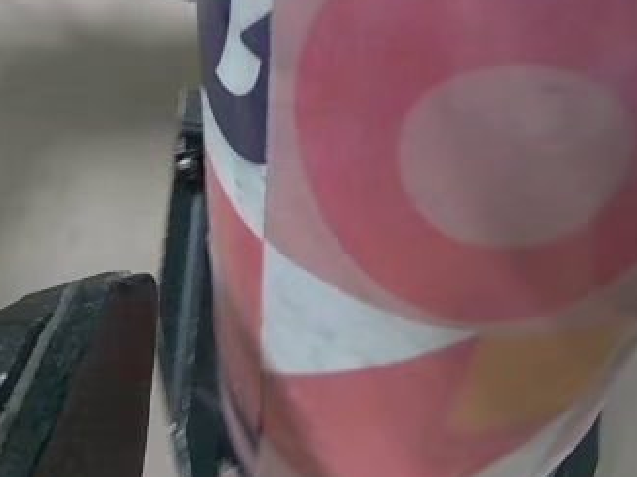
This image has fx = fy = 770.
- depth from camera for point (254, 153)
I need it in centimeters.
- Approximately 7.1 cm.
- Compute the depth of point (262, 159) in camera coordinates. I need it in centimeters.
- Approximately 7.1 cm.
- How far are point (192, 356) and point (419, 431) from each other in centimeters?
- Approximately 3.9 cm.
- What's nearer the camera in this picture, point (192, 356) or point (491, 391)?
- Point (491, 391).
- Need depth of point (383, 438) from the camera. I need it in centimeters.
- Approximately 8.6 cm.
